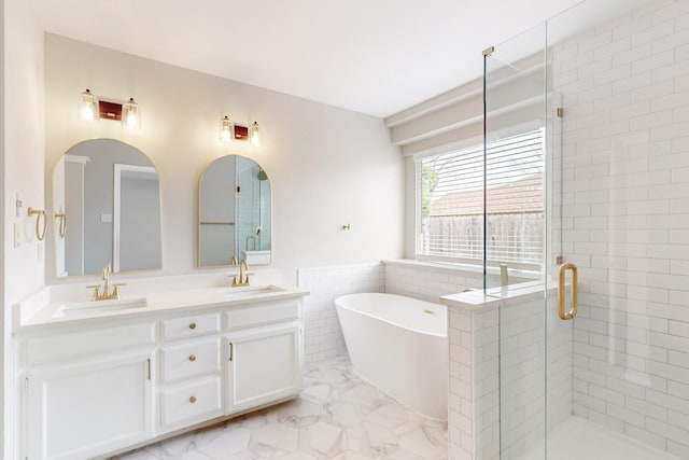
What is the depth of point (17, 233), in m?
1.644
